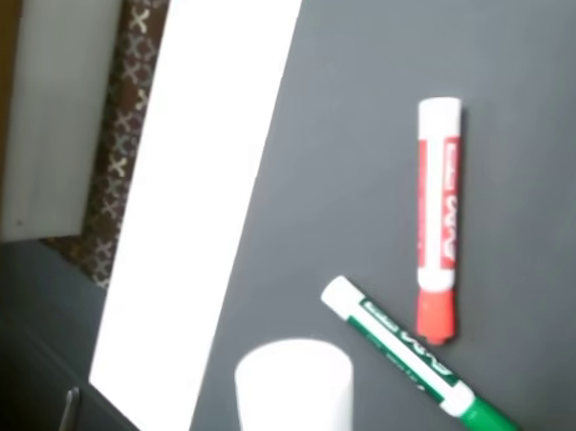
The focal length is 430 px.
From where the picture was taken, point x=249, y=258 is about 31.4 centimetres away.
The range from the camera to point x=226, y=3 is 31.3 centimetres.
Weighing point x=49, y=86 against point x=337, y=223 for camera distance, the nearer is point x=337, y=223.
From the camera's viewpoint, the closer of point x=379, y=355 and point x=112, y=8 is point x=379, y=355.
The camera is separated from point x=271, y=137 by 29.7 centimetres.
